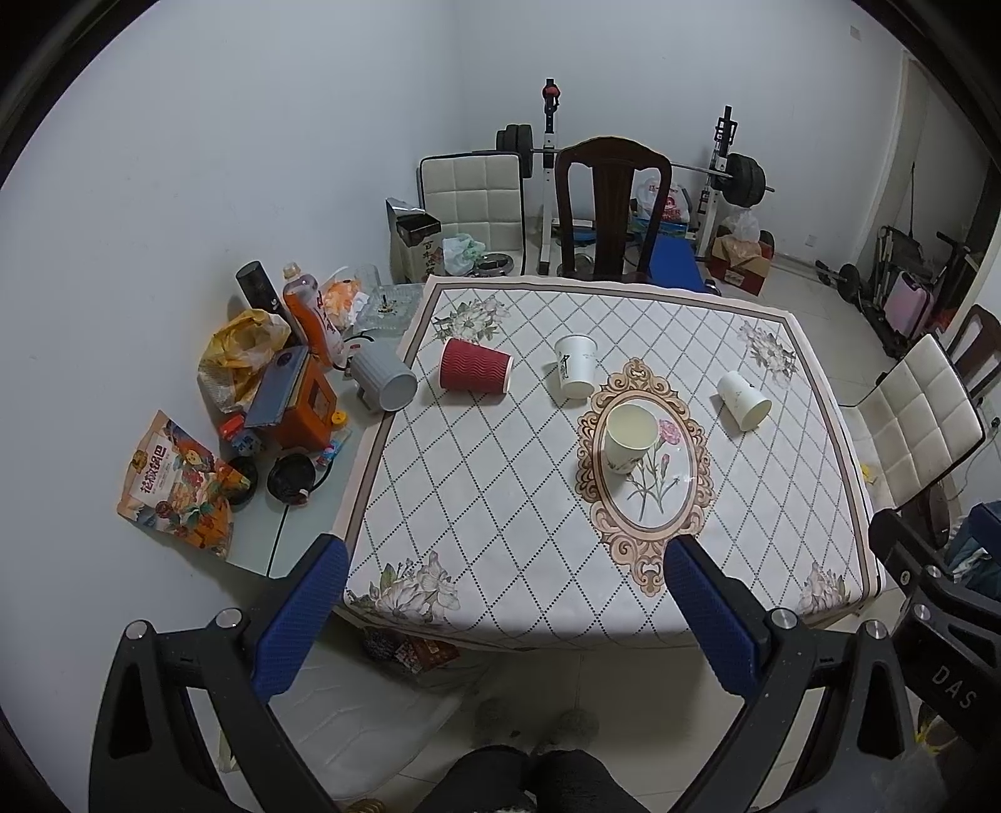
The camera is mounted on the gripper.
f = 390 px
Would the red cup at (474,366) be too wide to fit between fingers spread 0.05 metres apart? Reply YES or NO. YES
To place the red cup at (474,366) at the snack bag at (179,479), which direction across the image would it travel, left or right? left
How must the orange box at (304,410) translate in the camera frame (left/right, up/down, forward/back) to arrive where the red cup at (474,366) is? right: 0.259 metres, up: 0.070 metres and forward: 0.071 metres
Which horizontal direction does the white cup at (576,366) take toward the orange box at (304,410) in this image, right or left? left
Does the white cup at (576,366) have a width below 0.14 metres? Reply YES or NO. YES
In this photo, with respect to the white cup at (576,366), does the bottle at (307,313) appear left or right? left
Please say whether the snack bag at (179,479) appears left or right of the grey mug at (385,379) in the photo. left
